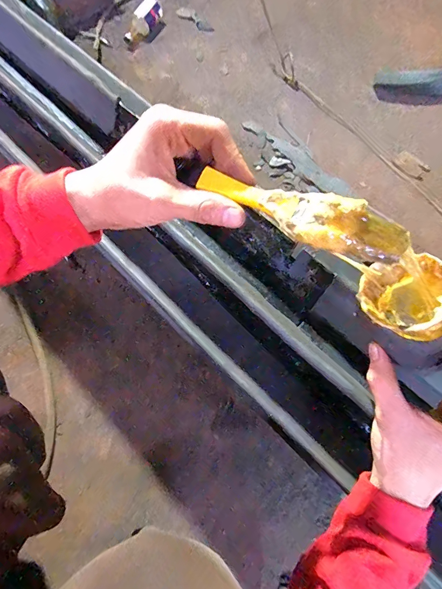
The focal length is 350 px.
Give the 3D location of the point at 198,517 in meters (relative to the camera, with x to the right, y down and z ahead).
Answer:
(-0.037, 0.363, 0.563)

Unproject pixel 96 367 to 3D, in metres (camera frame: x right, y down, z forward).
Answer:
(-0.236, 0.139, 0.657)

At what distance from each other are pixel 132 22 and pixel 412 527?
1319 mm

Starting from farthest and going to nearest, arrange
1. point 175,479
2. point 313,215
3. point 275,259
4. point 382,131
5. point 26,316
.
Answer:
point 382,131 > point 26,316 > point 175,479 > point 275,259 > point 313,215

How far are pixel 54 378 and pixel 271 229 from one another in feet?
1.614

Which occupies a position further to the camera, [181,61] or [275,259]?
[181,61]

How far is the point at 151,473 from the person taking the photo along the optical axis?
23.06 inches

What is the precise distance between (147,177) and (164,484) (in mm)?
531

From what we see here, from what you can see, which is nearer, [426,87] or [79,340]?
[79,340]

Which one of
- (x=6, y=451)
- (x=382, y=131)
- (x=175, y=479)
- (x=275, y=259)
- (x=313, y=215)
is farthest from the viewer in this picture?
(x=382, y=131)

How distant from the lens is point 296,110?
94.1 cm

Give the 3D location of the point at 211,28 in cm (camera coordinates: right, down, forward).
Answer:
(-3.1, -83.4, 108.5)

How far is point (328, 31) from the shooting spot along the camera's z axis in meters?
1.017

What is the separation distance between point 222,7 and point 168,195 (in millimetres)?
1212

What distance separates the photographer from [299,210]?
8.90 inches

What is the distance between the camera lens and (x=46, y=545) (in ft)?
1.691

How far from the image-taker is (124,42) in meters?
1.060

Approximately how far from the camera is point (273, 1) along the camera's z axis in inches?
40.74

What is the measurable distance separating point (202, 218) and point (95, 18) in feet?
4.103

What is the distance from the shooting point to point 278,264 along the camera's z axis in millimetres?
414

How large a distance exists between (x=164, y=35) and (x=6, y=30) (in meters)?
0.523

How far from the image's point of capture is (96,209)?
247mm
